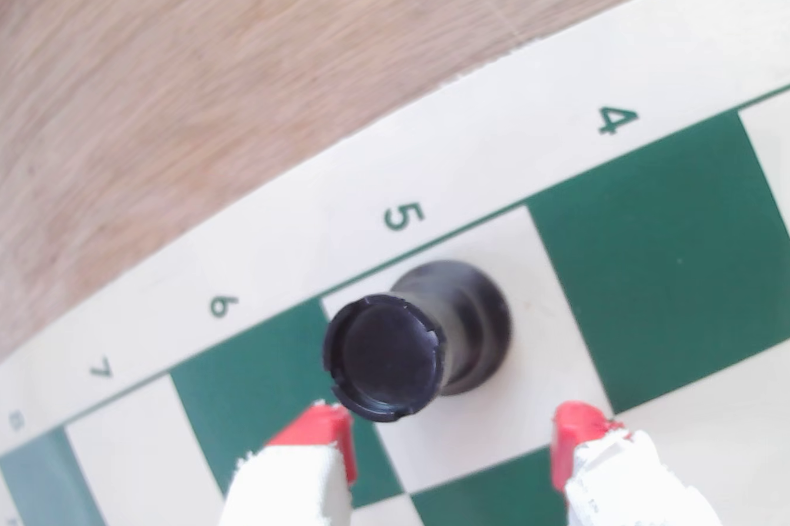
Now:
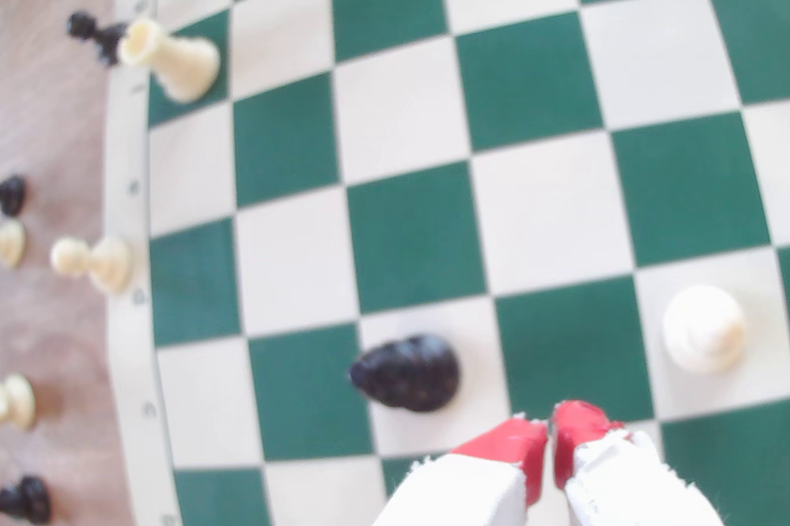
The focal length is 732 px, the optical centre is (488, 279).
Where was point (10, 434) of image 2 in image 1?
out of view
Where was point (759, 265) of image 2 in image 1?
out of view
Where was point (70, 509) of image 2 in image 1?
out of view
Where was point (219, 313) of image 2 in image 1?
out of view
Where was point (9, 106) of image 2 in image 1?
out of view
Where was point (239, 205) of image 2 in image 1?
out of view
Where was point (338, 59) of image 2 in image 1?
out of view
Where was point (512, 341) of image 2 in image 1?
out of view
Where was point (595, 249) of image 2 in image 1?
out of view
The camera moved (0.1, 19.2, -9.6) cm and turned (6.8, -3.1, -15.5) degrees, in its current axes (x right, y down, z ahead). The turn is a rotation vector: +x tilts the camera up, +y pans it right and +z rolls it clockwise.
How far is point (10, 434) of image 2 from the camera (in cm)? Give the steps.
In image 1: out of view, so can't triangulate
Estimated depth ≈ 23.0 cm
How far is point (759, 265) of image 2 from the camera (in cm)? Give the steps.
In image 1: out of view, so can't triangulate
Estimated depth ≈ 17.5 cm
